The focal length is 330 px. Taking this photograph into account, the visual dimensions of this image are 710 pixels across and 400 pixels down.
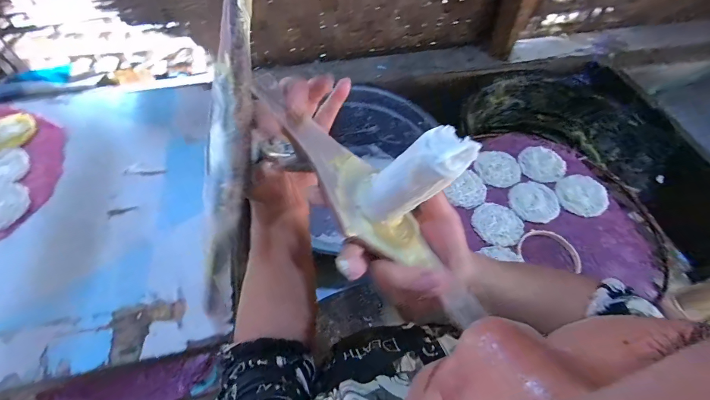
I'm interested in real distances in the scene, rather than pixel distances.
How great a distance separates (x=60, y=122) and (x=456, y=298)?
0.76 m

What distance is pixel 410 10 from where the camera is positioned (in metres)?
0.88

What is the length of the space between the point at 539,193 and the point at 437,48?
1.912ft

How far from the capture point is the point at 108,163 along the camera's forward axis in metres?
0.58

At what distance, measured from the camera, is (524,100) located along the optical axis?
2.907 feet

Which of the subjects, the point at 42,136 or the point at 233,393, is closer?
the point at 233,393

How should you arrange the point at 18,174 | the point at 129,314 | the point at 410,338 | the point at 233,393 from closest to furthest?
1. the point at 233,393
2. the point at 410,338
3. the point at 129,314
4. the point at 18,174

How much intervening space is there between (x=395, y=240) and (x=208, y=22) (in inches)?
31.19

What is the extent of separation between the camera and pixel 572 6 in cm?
99.3

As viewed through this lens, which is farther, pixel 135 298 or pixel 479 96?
pixel 479 96

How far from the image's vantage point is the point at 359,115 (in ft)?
2.74

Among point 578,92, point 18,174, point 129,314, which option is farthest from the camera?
point 578,92

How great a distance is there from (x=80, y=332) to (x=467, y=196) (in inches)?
23.20

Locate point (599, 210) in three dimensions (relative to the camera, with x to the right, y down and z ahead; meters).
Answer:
(0.405, 0.017, 0.550)

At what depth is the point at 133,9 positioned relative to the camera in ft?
2.50

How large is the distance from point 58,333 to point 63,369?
5.0cm

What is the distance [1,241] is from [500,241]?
29.33 inches

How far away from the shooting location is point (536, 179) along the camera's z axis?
1.955 feet

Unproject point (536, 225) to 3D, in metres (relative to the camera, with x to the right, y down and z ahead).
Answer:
(0.294, 0.041, 0.539)

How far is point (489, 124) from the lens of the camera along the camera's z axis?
0.89 metres

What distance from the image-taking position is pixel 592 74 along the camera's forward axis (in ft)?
2.89

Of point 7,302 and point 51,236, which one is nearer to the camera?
point 7,302

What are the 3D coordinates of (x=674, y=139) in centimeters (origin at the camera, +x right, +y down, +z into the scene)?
(65.1, -12.3, 67.6)
